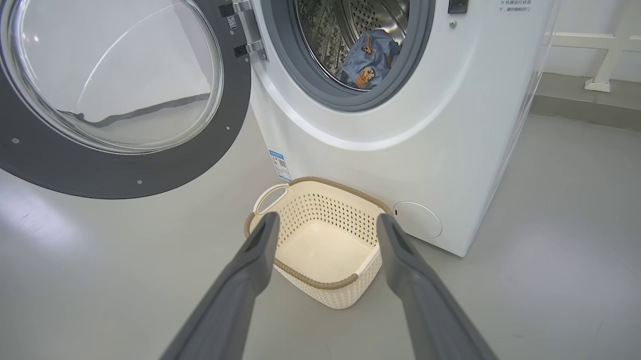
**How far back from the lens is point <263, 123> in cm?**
67.9 centimetres

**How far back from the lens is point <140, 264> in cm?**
65.4 centimetres

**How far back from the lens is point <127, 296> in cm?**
57.8 centimetres

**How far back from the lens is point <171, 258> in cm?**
65.3 centimetres

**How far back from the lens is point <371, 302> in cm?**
47.9 centimetres

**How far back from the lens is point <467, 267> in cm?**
50.2 centimetres

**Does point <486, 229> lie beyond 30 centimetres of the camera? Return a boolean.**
True

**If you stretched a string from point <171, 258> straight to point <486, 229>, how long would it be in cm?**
79.5 centimetres

